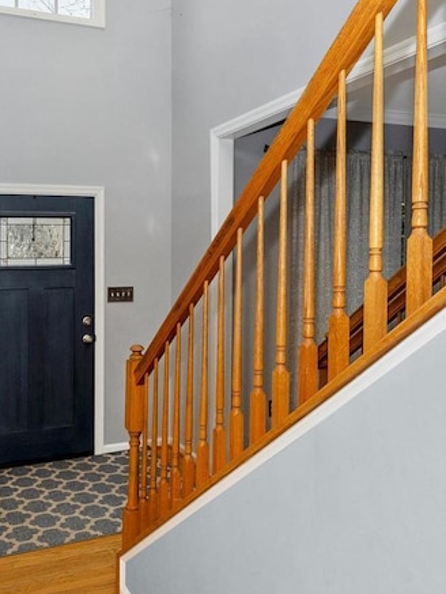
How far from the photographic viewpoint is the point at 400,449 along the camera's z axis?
1.19 metres

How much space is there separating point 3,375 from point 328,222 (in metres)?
2.61

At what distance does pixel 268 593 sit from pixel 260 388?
0.52 metres

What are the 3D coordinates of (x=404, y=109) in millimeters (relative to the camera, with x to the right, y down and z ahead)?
(1168, -1231, 4280)

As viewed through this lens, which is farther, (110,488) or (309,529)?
(110,488)

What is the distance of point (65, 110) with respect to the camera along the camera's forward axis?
4279 millimetres

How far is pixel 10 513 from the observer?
3.43 meters

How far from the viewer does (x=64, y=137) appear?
14.1ft

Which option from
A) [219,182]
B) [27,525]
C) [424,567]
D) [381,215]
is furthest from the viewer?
[219,182]

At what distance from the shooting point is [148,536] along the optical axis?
233 cm

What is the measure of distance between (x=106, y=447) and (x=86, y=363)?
651 mm

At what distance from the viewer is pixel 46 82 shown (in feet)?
13.8

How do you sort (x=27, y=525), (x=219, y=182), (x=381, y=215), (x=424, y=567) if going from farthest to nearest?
(x=219, y=182), (x=27, y=525), (x=381, y=215), (x=424, y=567)

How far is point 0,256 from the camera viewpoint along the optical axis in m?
4.10

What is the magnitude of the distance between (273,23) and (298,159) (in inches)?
51.4

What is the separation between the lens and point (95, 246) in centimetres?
444

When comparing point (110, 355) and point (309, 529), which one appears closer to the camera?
point (309, 529)

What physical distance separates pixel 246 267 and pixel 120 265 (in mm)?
961

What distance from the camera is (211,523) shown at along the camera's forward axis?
1.89 meters

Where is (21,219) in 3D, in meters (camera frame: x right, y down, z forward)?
(-1.40, -0.54, 4.17)

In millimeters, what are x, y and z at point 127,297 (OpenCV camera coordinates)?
(-715, 0, 4539)

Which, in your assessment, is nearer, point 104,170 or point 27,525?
point 27,525

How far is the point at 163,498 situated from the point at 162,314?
2.43 m
